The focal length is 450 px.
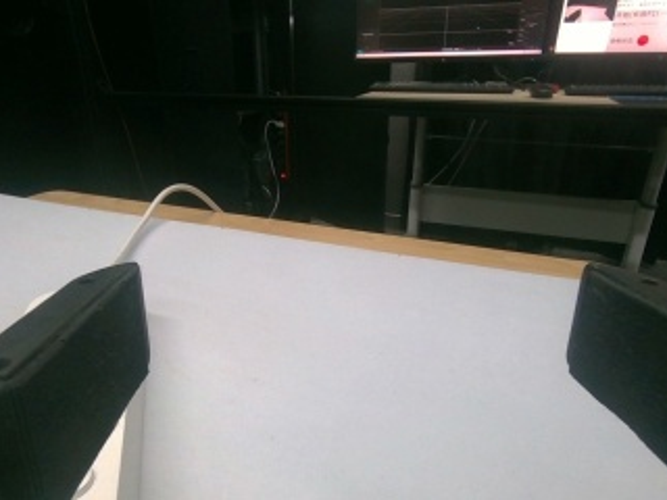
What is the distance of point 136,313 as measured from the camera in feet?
0.28

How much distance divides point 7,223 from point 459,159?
6.190 feet

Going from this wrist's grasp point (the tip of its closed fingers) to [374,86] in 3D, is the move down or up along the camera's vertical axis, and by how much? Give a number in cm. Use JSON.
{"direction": "up", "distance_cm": 54.7}

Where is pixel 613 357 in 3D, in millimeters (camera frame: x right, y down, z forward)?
(50, 19, 84)

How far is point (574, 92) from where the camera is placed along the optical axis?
1.34 metres

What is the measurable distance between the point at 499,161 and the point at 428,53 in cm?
66.2

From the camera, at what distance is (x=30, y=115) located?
4.488 feet

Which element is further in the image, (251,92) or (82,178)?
(251,92)

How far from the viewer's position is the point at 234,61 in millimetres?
1656

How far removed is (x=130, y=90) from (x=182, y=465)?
158.4cm

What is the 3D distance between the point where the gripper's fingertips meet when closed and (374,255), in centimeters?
33.7

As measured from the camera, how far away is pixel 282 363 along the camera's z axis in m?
0.28

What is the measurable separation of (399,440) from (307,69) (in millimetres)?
2179

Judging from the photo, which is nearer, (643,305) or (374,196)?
(643,305)

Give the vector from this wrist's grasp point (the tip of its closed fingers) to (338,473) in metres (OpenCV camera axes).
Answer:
(0.000, 0.096, 0.095)

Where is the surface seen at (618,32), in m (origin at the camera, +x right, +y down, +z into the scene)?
(0.863, -0.663, 1.423)

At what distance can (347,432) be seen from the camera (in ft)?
0.76

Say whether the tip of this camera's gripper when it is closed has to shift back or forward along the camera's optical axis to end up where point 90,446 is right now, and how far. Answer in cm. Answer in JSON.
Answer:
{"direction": "back", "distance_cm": 4.4}

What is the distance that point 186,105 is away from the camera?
4.272ft

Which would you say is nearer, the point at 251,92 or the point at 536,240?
the point at 251,92

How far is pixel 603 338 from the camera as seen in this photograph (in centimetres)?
8.6

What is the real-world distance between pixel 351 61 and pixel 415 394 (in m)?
2.02

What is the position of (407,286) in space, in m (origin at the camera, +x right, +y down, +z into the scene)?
(0.061, 0.031, 0.385)

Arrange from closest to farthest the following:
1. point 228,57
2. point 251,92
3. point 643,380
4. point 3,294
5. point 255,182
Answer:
point 643,380
point 3,294
point 228,57
point 251,92
point 255,182

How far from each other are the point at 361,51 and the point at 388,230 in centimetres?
83.6

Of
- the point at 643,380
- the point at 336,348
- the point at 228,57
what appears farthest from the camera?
the point at 228,57

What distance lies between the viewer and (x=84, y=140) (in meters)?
1.50
